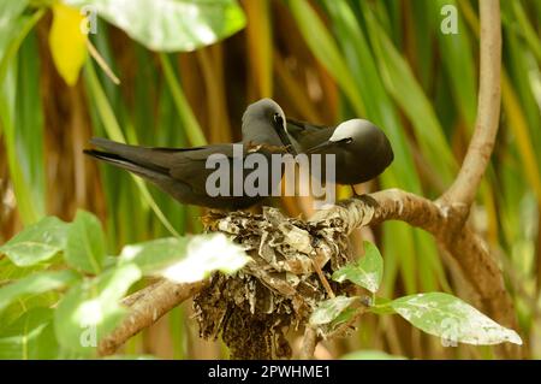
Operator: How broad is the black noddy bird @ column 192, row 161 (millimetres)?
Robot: 103 millimetres
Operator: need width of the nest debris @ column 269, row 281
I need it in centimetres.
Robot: 19.5 centimetres
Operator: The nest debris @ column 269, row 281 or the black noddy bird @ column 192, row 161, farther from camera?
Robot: The black noddy bird
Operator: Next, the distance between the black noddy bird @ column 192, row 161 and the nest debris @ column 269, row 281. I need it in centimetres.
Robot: 44.9 centimetres
